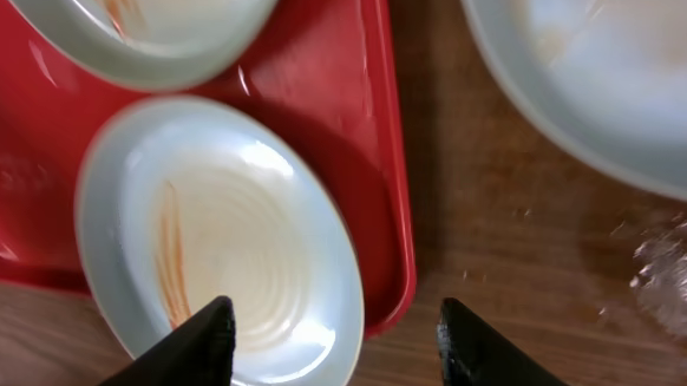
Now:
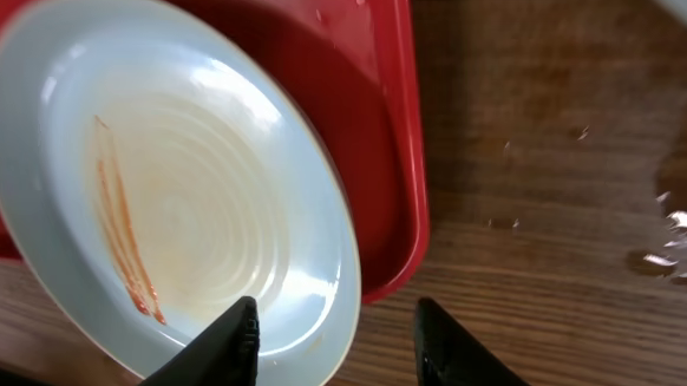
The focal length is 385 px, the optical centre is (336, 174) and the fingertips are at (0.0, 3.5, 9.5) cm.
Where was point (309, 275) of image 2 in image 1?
[324, 312]
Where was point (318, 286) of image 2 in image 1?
[328, 322]
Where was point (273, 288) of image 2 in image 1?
[293, 321]
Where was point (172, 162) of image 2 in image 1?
[222, 218]
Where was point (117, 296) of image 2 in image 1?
[158, 327]
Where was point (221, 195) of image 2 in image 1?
[258, 245]
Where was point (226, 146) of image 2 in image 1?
[265, 209]
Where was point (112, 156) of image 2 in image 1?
[175, 211]
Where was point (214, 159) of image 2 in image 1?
[255, 218]
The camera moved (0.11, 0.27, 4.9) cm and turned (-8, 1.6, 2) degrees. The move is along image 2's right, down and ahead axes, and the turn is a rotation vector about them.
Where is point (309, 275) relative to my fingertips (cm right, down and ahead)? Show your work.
Same point in image 1: (324, 312)
Lens distortion: small, but the point shifts too little to triangulate reliably
Depth ≈ 16.2 cm
Right of the camera = (x − centre x) × depth / focal length = (309 − 336) × 16.2 / 385 = -1.1 cm
Down from the camera = (y − centre y) × depth / focal length = (275 − 174) × 16.2 / 385 = 4.2 cm
Offset = (right, down, depth) − fingertips = (-1.1, 4.2, 16.2) − (0.0, 3.5, 9.5) = (-1.1, 0.7, 6.7) cm
Is that point where the fingertips would close? no
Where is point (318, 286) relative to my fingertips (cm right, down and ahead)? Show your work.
Same point in image 1: (328, 322)
Lens distortion: small
With the camera's turn undone = (328, 322) rotated by (8, -1.6, -2) degrees = (322, 264)
Parallax in y = 264 − 286 = -22 px
Pixels from centre = 264 − 174 = 90 px
Depth = (focal length × move down − pixels from centre × move ahead) / parallax = (385 × 0.27 − 90 × 4.9) / (-22) = (103.95 − 441) / (-22) = -337.05 / (-22) = 15.3 cm
Right of the camera = (x − centre x) × depth / focal length = (318 − 336) × 15.3 / 385 = -0.7 cm
Down from the camera = (y − centre y) × depth / focal length = (286 − 174) × 15.3 / 385 = 4.5 cm
Offset = (right, down, depth) − fingertips = (-0.7, 4.5, 15.3) − (0.0, 3.5, 9.5) = (-0.7, 1.0, 5.8) cm
Is that point where the fingertips would close? no
